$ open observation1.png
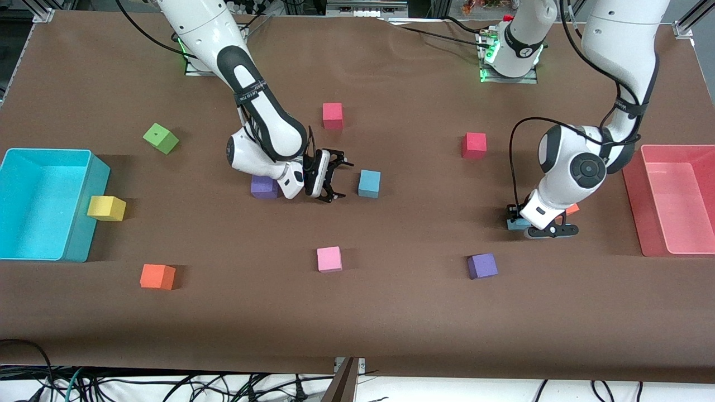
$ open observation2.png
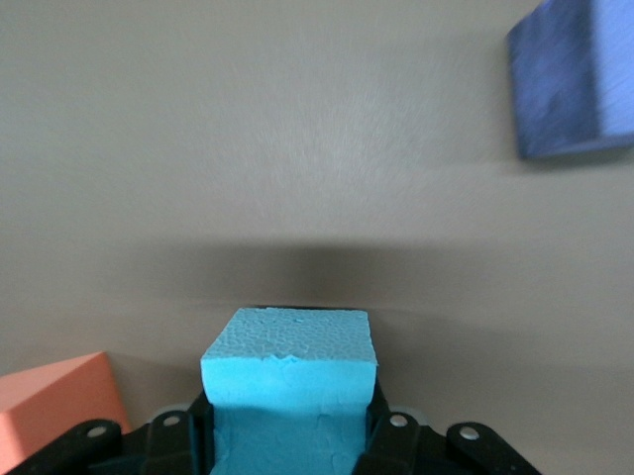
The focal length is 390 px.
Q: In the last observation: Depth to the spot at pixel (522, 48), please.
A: roughly 16.7 centimeters
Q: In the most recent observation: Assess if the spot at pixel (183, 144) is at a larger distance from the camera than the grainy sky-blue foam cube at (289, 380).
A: yes
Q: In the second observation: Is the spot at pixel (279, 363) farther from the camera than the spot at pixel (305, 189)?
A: no
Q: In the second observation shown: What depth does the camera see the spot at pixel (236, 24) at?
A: roughly 18.2 centimeters
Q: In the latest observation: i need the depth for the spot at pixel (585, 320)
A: roughly 19.0 centimeters
